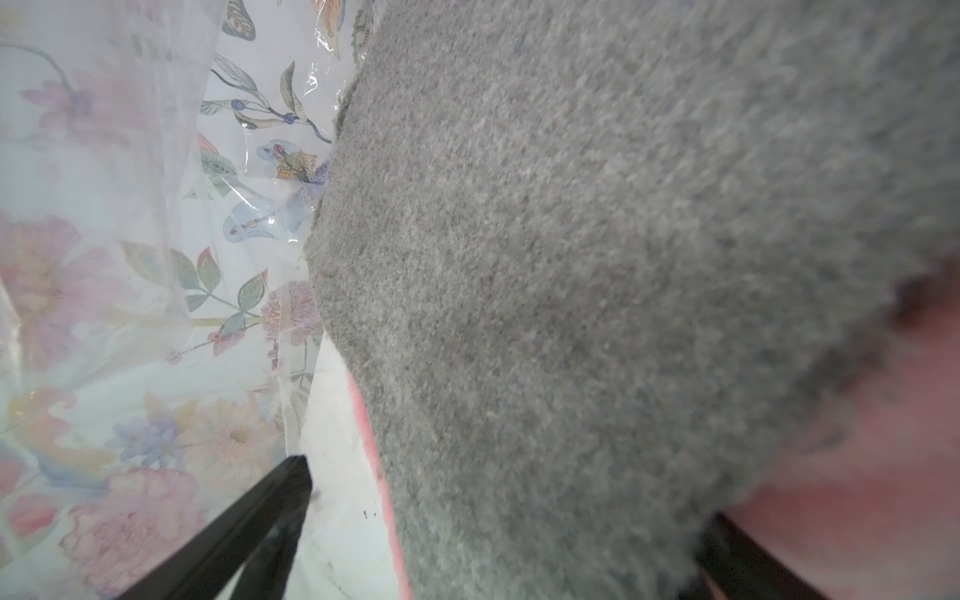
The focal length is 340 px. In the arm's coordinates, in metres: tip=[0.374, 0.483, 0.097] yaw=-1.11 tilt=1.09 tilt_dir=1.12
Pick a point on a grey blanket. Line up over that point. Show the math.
Grey blanket: at (638, 201)
Going straight down, the gripper lands at: (486, 476)
Gap right in the picture ≈ 0.053 m
Gap up in the picture ≈ 0.062 m
Picture right, in the arm's axes = (cos(yaw), sin(yaw)) = (cos(-1.11), sin(-1.11)) = (0.445, -0.896)
Picture up, in the arm's axes = (-sin(yaw), cos(yaw)) = (0.896, 0.445)
Move = gap right · picture right + gap up · picture up = 0.053 · (0.445, -0.896) + 0.062 · (0.896, 0.445) = (0.079, -0.020) m
New position = tip + move = (0.374, 0.483) + (0.079, -0.020) = (0.453, 0.463) m
Distance to move = √(0.079² + (-0.020)²) = 0.081 m
Already lined up (within 0.02 m)? 0.081 ≥ 0.02, so no
